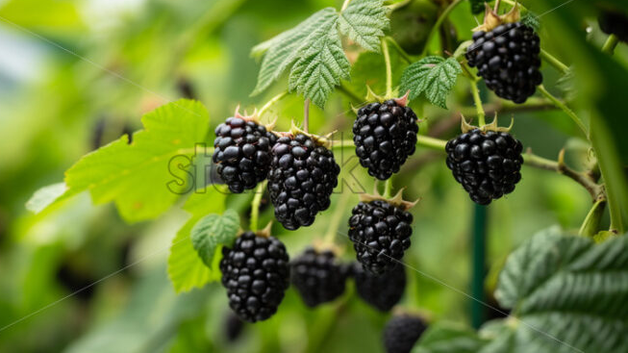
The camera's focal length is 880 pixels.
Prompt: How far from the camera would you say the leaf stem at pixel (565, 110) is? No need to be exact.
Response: Estimated at 25 cm.

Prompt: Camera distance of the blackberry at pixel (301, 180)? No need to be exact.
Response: About 23 cm from the camera.

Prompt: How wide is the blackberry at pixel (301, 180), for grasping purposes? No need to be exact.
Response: About 2 cm, judging by the image.

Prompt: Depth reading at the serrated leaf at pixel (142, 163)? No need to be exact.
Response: Roughly 29 cm from the viewpoint.

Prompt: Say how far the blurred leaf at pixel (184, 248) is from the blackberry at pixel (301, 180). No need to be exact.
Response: It comes to 6 cm.

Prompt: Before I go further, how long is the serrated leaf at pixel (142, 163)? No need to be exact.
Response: It's about 6 cm long.

